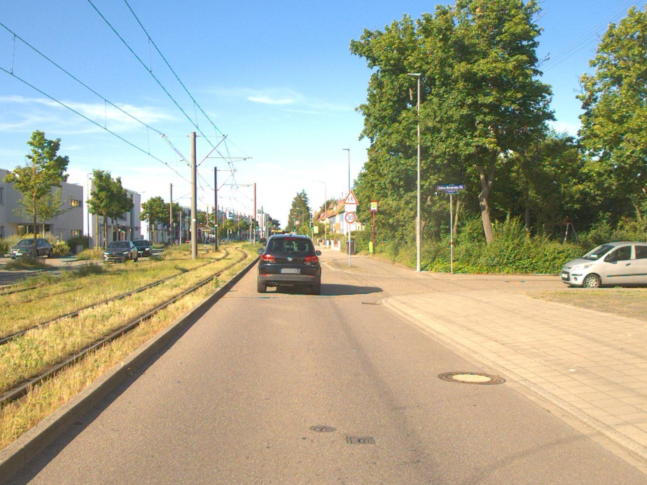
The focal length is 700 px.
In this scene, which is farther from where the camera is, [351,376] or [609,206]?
[609,206]

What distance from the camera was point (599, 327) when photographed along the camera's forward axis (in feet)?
36.8

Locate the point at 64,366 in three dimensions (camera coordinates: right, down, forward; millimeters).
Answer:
(-3108, 1420, 8327)

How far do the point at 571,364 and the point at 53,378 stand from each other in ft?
20.0

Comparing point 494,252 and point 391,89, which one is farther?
point 391,89

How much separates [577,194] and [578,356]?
4351 cm

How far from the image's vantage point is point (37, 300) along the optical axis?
16.3m

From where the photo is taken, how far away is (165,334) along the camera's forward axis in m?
10.3

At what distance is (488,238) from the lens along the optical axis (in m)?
31.9

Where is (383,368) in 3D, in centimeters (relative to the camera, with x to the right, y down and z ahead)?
(75, 151, 878)

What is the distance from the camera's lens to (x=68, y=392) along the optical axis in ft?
21.9

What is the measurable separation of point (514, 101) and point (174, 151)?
19.4m

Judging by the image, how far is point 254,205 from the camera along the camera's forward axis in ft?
257

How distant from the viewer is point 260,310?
49.9 feet

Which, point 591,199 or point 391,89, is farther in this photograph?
point 591,199

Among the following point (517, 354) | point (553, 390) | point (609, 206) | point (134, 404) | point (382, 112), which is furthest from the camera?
point (609, 206)

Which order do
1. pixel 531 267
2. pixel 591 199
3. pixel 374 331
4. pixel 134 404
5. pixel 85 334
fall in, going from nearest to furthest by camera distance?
1. pixel 134 404
2. pixel 85 334
3. pixel 374 331
4. pixel 531 267
5. pixel 591 199

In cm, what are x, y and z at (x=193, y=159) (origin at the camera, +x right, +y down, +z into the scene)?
(-750, -460, 4012)

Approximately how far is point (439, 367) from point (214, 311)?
7.06 meters

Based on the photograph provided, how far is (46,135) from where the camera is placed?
38203mm

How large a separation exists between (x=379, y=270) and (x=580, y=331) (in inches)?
844

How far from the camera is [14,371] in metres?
7.71

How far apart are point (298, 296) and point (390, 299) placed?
102 inches
